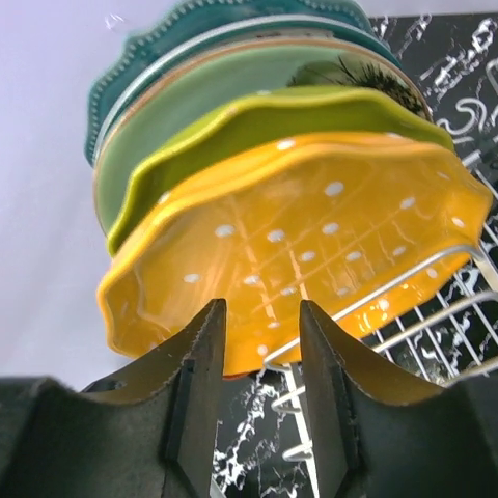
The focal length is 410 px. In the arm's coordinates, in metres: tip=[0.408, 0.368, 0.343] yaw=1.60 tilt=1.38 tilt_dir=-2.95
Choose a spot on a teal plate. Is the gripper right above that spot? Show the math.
Teal plate: at (192, 18)
Going straight down, the gripper lands at: (491, 389)
Gap right in the picture ~ -0.014 m
Gap up in the picture ~ 0.138 m
Picture right, in the arm's axes = (cos(yaw), sin(yaw)) = (cos(1.60), sin(1.60)) = (-0.029, 1.000)
Picture up, in the arm's axes = (-sin(yaw), cos(yaw)) = (-1.000, -0.029)
Move = gap right * picture right + gap up * picture up = -0.014 * (-0.029, 1.000) + 0.138 * (-1.000, -0.029) = (-0.138, -0.018) m
New position = tip + move = (0.408, 0.368) + (-0.138, -0.018) = (0.270, 0.350) m
Length of the move = sqrt((-0.138)**2 + (-0.018)**2) = 0.139 m
Lined up (within 0.02 m)? 0.139 >= 0.02, so no
